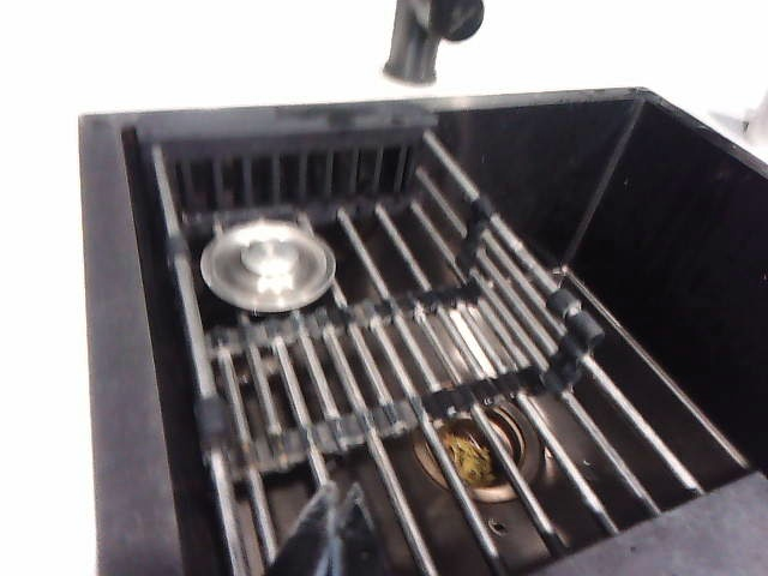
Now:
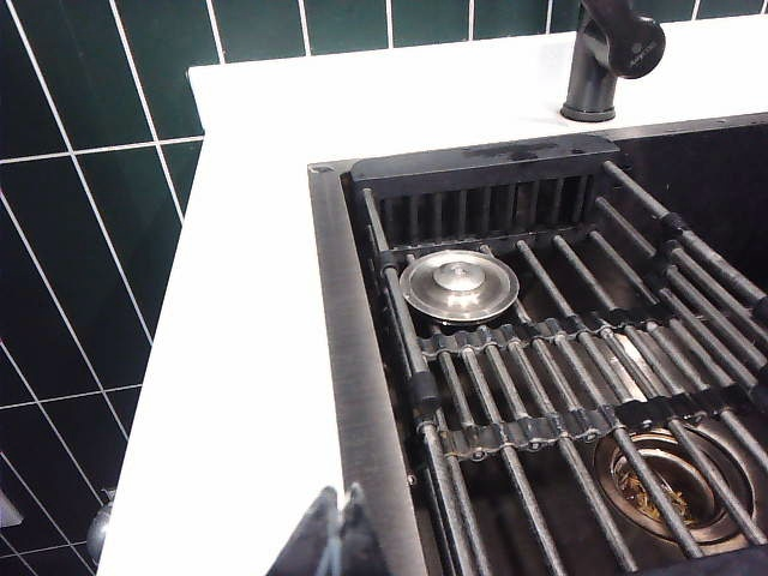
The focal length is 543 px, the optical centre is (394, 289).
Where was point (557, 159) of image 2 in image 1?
[375, 128]
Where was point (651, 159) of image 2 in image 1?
[468, 131]
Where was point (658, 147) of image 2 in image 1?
[475, 119]
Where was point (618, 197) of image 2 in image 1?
[437, 171]
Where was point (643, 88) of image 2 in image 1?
[465, 51]
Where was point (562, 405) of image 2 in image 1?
[372, 397]
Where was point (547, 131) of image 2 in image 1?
[368, 93]
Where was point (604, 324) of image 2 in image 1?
[417, 307]
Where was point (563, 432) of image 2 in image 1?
[372, 430]
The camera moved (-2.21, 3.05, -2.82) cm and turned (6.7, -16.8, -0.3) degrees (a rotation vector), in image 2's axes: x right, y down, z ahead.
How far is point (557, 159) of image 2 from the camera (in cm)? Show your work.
Match in image 1: (375, 128)
Lens distortion: small
Without the rotation = (375, 128) rotated by (-6.7, 16.8, 0.3) degrees = (537, 192)
Shift in y = 192 − 159 = 33 px
Pixels from centre = 192 − 289 = -97 px
Depth = (focal length × move down − pixels from centre × move ahead) / shift = (543 × 3.05 − (-97) × (-2.82)) / 33 = (1656.15 − 273.54) / 33 = 1382.61 / 33 = 41.9 cm
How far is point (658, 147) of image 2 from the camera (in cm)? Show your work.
Match in image 1: (475, 119)
Lens distortion: small
Without the rotation = (475, 119) rotated by (-6.7, 16.8, 0.3) degrees = (646, 176)
Shift in y = 176 − 147 = 29 px
Pixels from centre = 176 − 289 = -113 px
Depth = (focal length × move down − pixels from centre × move ahead) / shift = (543 × 3.05 − (-113) × (-2.82)) / 29 = (1656.15 − 318.66) / 29 = 1337.49 / 29 = 46.1 cm
